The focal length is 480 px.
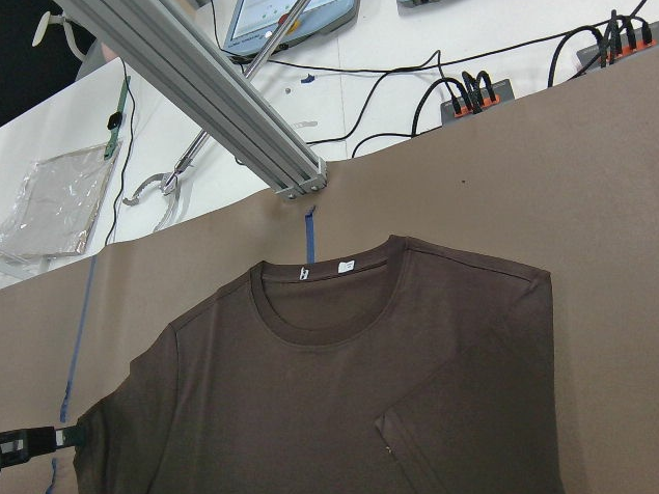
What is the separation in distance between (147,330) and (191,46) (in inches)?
15.37

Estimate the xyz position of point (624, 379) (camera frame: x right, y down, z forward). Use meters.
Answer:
(0.226, 0.101, 0.366)

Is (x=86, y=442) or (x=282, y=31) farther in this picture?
(x=282, y=31)

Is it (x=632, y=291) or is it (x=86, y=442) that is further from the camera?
(x=86, y=442)

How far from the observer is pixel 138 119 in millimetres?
1083

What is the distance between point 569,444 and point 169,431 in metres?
0.420

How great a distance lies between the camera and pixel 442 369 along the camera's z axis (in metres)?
0.434

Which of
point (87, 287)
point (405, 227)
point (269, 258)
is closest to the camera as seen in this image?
point (405, 227)

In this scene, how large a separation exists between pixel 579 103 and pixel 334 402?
0.381 metres

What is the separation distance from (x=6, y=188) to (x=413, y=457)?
1299 mm

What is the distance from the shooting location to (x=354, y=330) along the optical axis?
49.3 cm

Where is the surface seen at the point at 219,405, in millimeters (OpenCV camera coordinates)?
(-123, 177, 537)

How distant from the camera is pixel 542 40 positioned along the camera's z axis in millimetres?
643

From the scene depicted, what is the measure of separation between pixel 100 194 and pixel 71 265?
28.2 cm

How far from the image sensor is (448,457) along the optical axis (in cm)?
40.3

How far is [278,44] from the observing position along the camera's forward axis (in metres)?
0.863

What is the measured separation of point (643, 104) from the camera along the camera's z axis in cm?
44.0

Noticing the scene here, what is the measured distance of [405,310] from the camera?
18.71 inches

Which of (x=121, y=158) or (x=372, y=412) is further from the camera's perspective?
(x=121, y=158)

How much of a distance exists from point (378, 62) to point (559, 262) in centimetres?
49.4

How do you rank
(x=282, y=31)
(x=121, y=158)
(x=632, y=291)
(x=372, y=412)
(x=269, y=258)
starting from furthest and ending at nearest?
(x=121, y=158), (x=282, y=31), (x=269, y=258), (x=372, y=412), (x=632, y=291)

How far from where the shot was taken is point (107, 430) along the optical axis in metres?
0.605

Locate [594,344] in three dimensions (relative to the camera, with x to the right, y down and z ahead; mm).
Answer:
(213, 78, 385)
